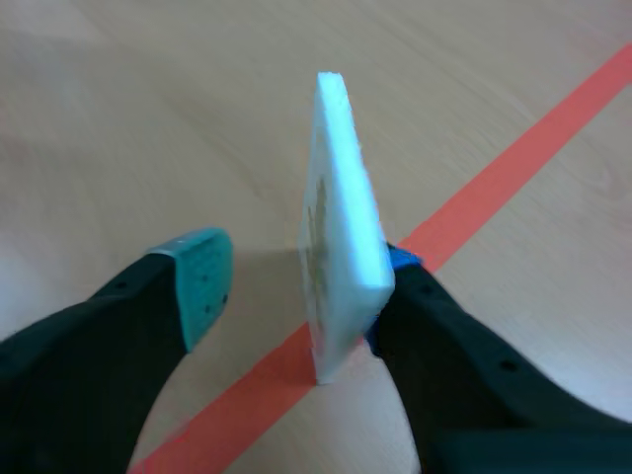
The nearer to the camera, of the point at (531, 302) and the leaf tile near (341, 227), is the leaf tile near (341, 227).
Seen from the camera, the point at (356, 308) lies at a depth of 2.5 inches.
Of the two, the point at (166, 290) and the point at (194, 386), the one nearest the camera is the point at (166, 290).
The nearer to the camera, of the point at (452, 320) and the point at (520, 255), is the point at (452, 320).
